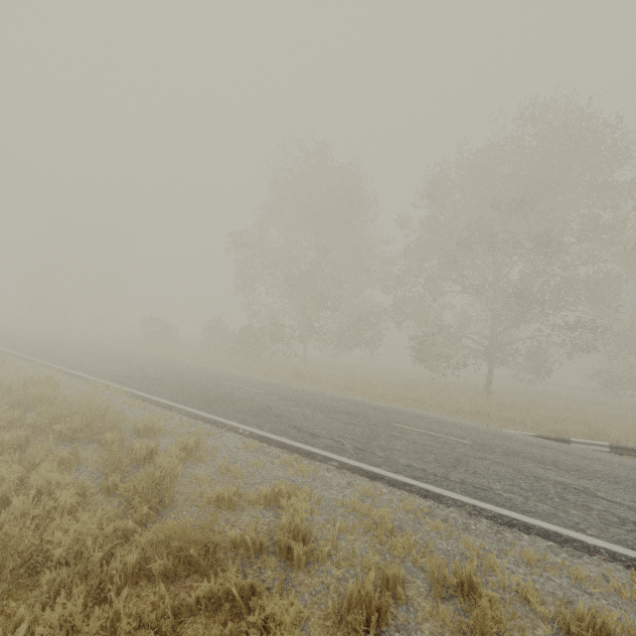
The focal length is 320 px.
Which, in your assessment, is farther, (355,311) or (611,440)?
(355,311)

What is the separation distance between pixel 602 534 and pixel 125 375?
47.4ft

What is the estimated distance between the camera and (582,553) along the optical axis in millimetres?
4605

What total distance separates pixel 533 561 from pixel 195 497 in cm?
483

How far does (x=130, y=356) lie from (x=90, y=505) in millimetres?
15694

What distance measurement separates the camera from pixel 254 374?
19.0 meters

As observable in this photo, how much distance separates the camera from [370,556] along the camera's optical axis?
3816mm

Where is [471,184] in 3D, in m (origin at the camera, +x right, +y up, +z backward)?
(10.49, 9.14, -21.73)

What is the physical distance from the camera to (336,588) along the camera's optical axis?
11.3 feet

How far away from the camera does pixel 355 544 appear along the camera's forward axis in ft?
13.9

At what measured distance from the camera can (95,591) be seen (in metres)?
3.03

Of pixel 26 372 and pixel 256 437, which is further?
pixel 26 372

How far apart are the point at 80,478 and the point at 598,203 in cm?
2327

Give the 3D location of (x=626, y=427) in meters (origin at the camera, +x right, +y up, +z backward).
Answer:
(14.27, -5.08, -14.71)

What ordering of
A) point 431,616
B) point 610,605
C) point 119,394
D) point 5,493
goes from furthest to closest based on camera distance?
1. point 119,394
2. point 5,493
3. point 610,605
4. point 431,616

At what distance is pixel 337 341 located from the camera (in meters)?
26.1

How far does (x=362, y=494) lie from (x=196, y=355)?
2092 centimetres

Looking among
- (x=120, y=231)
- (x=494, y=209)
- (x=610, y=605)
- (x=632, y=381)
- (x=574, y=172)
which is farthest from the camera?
(x=120, y=231)

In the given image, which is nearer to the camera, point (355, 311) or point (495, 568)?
point (495, 568)

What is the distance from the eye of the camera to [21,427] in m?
6.79

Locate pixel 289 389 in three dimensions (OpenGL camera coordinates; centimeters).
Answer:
(-126, -317, -1417)

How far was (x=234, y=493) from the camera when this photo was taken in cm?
477
